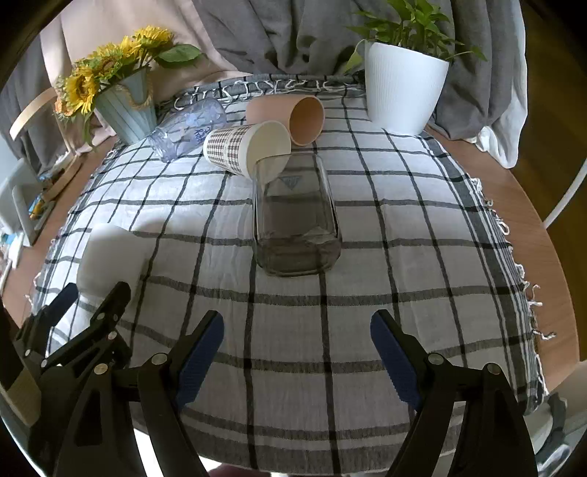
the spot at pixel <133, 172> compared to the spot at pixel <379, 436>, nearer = The spot at pixel <379, 436>.
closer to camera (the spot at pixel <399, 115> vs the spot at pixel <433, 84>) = The spot at pixel <433, 84>.
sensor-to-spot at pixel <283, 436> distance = 10.9 cm.
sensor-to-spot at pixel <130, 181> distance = 28.9 cm.
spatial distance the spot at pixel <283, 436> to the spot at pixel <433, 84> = 44.1 cm.
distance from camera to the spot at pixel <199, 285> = 18.2 cm.
